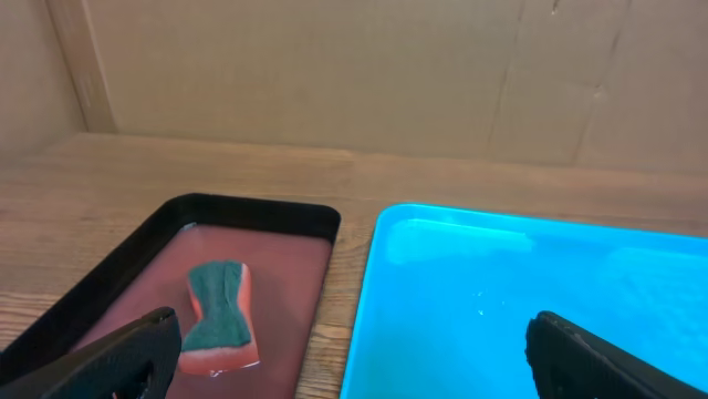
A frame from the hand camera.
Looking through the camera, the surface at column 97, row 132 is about 27.2 inches away.
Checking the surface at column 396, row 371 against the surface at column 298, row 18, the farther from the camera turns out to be the surface at column 298, row 18.
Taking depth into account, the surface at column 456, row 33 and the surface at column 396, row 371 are 19.1 inches apart.
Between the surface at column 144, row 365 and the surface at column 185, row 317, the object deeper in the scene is the surface at column 185, row 317.
